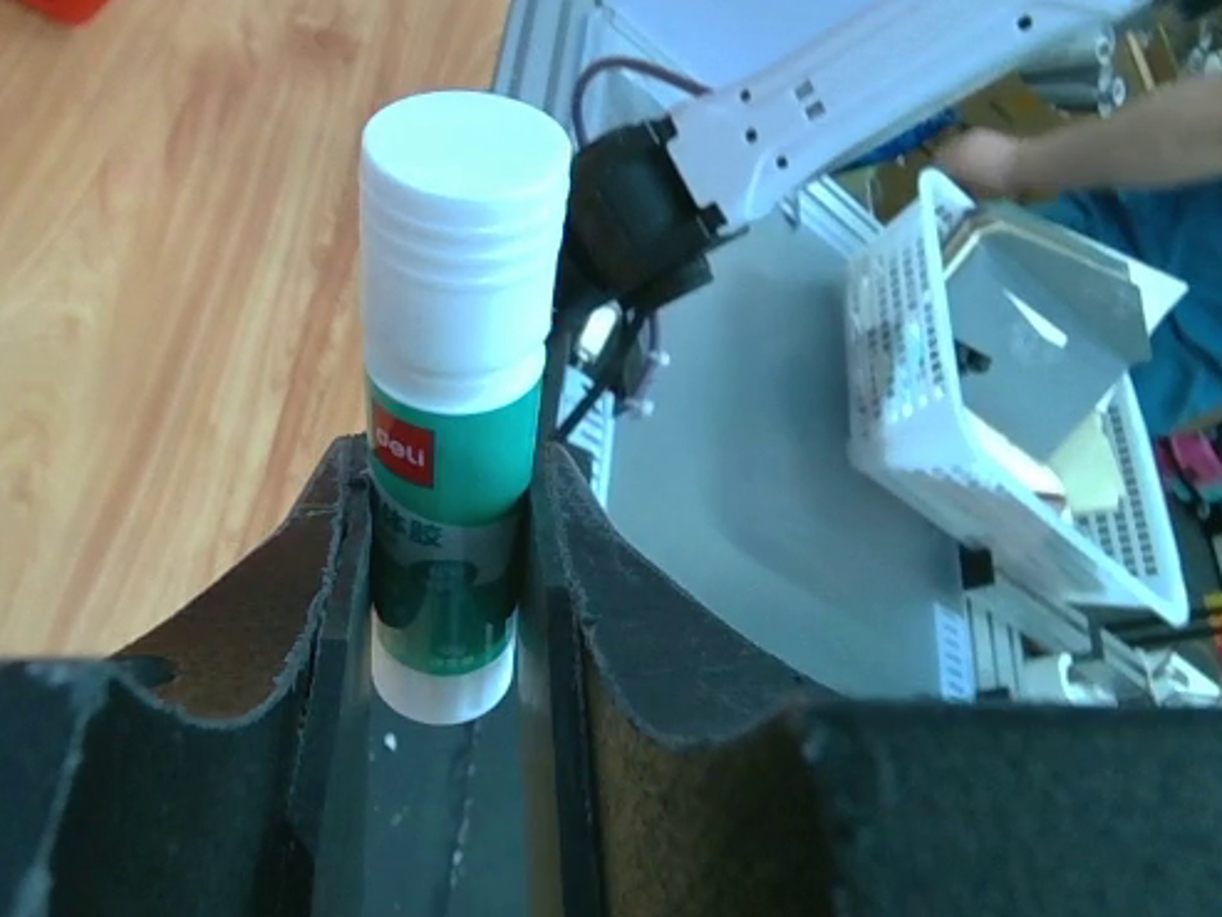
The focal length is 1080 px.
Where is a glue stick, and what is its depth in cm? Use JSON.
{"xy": [469, 152], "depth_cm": 9.8}
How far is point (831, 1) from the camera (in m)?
0.800
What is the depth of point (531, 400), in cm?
11.4
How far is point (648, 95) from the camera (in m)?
0.823
